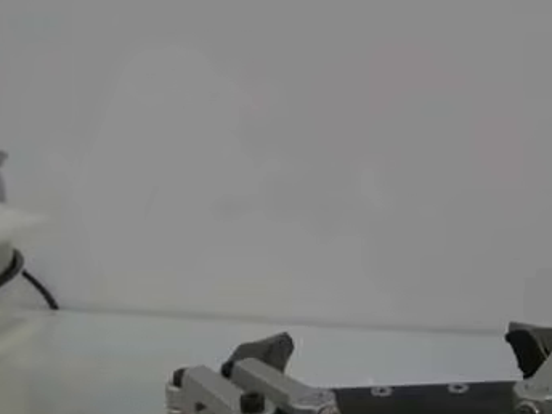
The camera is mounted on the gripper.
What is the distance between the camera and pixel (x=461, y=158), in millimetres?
575 millimetres.

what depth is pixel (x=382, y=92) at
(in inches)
22.9 inches.

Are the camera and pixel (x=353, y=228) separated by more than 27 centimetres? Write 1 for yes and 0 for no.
1

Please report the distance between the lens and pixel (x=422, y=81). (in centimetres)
56.8 centimetres.

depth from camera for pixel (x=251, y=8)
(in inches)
23.6 inches.

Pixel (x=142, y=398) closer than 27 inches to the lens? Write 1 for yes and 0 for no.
1

